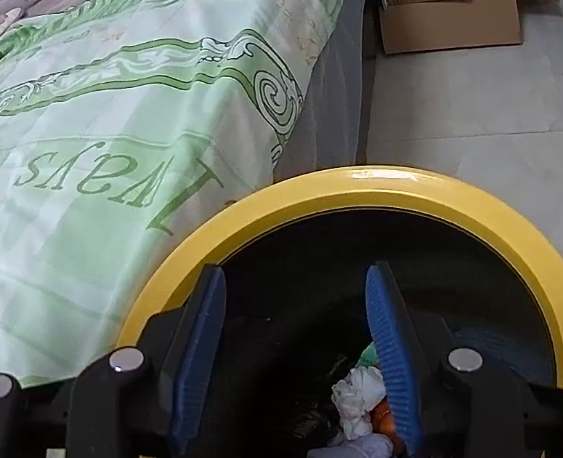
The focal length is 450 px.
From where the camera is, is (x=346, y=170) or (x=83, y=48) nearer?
(x=346, y=170)

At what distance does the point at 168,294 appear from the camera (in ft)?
0.939

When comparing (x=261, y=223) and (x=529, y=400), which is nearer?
(x=529, y=400)

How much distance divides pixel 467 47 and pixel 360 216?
1128 mm

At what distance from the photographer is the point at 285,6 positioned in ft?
1.760

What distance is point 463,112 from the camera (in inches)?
40.73

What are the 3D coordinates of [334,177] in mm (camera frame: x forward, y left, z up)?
(295, -35, 34)

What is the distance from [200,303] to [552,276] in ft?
0.632

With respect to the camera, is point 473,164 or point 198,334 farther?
point 473,164

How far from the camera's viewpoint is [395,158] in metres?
1.025

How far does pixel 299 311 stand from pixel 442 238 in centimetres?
14.8

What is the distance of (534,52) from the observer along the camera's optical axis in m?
1.068

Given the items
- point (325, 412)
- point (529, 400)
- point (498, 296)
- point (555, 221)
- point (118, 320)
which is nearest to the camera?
point (529, 400)

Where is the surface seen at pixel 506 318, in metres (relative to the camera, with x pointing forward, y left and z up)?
(0.256, -0.142, -0.062)

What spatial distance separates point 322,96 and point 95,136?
0.320 m

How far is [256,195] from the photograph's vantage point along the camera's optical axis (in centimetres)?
30.5

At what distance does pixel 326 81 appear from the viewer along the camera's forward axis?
622 mm

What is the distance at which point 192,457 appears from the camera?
0.280 m

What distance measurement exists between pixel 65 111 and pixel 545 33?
4.327ft

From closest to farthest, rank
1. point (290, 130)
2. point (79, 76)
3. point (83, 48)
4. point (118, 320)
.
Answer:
point (118, 320)
point (290, 130)
point (79, 76)
point (83, 48)

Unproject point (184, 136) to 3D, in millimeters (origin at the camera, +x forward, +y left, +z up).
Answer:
(375, 84, 79)

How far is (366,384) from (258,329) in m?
0.122

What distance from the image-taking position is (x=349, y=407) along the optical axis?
40.3 cm
